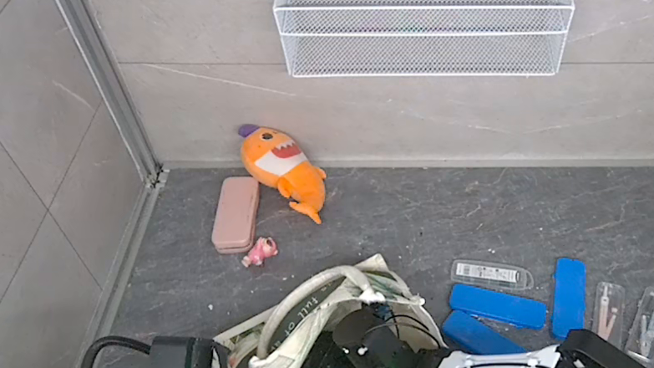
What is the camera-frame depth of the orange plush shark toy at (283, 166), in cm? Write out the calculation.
Edge pixels: (239, 135), (327, 196)
Real size ≈ 21.2 cm
Size in the image = sqrt((327 - 239)^2 + (196 - 135)^2) = 107 px
Focal length ≈ 610 px
Distance = focal length * real size / size in the image = 610 * 21.2 / 107 = 120.9 cm
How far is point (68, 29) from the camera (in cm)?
98.8
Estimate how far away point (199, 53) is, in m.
1.069
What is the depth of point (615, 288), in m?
1.041
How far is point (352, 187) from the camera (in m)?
1.198
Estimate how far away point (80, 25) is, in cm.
98.5
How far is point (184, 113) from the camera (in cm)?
117.0
